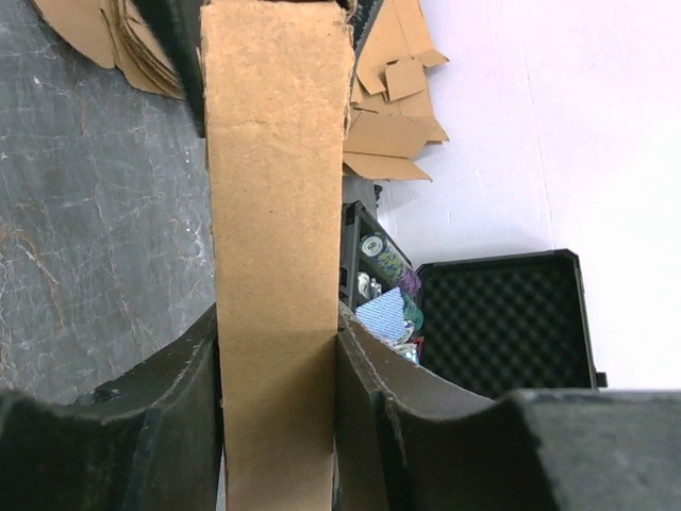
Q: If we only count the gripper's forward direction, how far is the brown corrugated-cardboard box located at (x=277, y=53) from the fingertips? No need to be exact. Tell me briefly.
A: 1 centimeter forward.
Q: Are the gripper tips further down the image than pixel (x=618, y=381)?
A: No.
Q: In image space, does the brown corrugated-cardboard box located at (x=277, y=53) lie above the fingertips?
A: Yes.
